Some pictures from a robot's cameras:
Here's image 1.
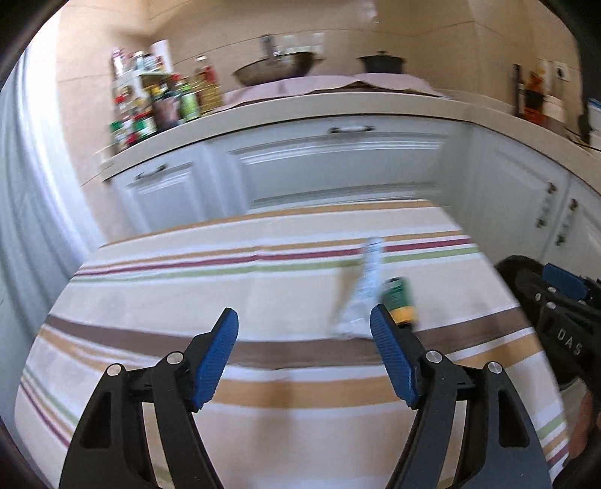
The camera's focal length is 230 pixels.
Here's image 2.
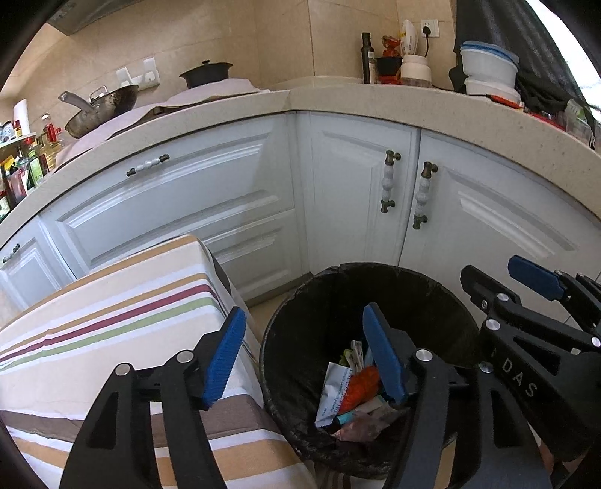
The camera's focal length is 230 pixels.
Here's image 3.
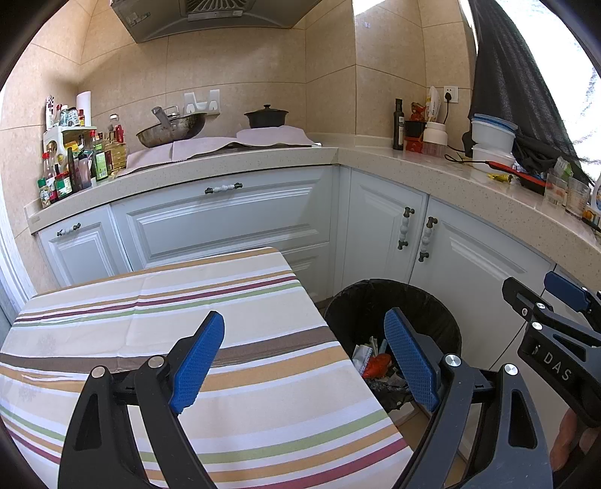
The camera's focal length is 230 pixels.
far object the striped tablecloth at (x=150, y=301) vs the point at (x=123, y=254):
the point at (x=123, y=254)
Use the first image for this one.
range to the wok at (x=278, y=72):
58 centimetres
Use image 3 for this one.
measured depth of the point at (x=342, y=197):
84 centimetres
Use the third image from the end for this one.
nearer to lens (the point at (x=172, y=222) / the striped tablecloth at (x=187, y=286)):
the striped tablecloth at (x=187, y=286)
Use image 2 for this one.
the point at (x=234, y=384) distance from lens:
14 centimetres
